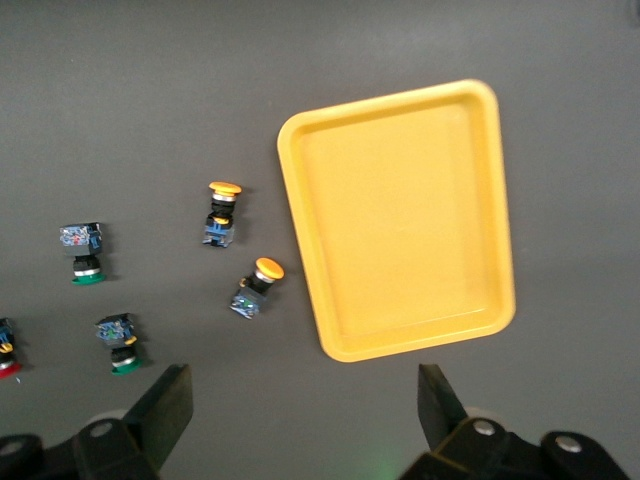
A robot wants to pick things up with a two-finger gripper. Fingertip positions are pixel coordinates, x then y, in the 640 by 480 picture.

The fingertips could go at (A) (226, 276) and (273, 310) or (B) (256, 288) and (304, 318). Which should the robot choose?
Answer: A

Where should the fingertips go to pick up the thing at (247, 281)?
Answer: [[238, 271], [274, 295]]

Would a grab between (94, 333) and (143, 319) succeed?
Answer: Yes

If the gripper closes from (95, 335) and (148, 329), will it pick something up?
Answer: Yes

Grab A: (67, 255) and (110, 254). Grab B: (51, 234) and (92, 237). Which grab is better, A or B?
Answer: A

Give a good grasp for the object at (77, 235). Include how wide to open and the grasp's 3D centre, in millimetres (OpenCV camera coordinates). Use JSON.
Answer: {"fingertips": [[58, 248], [117, 255]], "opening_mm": 78, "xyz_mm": [-315, 14, 514]}

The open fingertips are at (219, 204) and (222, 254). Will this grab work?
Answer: No

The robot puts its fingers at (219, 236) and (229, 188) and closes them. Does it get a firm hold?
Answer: No

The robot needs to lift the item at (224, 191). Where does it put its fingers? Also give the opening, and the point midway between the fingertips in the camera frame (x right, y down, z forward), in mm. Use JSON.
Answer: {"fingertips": [[204, 208], [243, 218]], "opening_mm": 52, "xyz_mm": [-128, -36, 503]}

